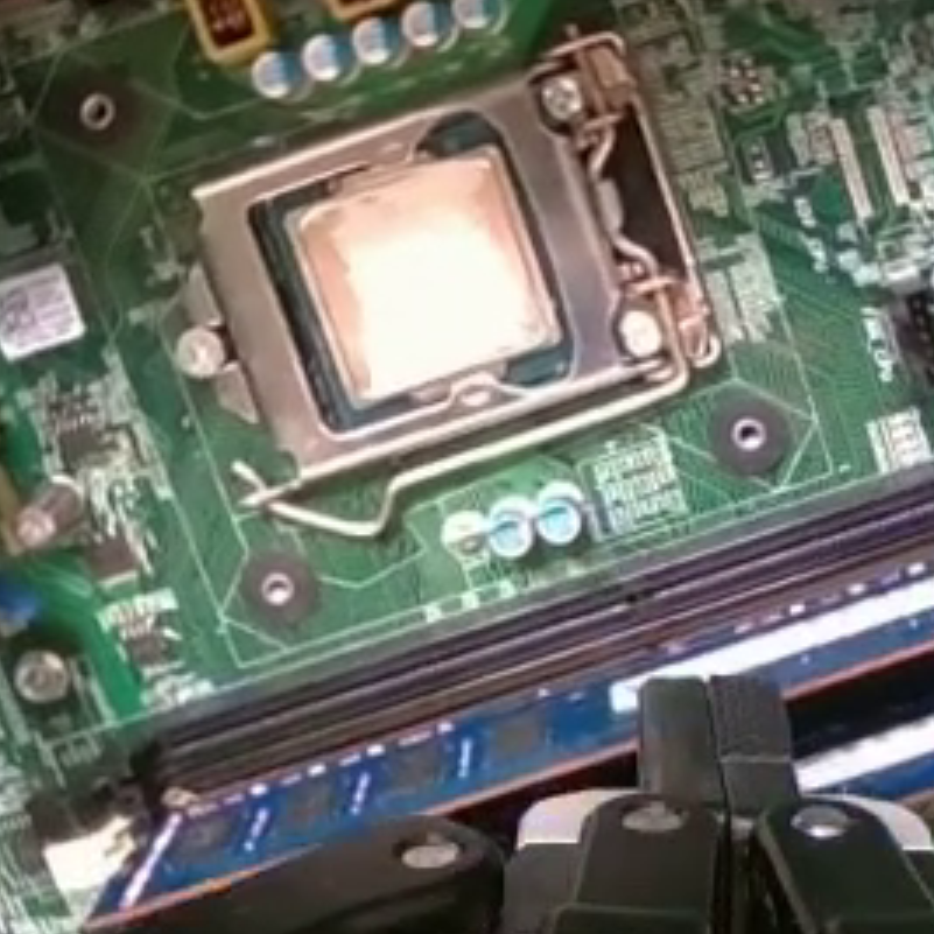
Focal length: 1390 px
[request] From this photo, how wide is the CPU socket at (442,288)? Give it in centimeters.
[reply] I'd say 5.1 centimeters.
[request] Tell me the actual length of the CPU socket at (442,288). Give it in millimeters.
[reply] 72 millimeters, roughly.
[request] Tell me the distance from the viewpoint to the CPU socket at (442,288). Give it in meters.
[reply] Roughly 0.199 meters.
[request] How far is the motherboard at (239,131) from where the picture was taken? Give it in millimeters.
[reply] 199 millimeters.
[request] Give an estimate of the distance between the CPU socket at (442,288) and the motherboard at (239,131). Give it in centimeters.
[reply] Straight line: 3.7 centimeters.
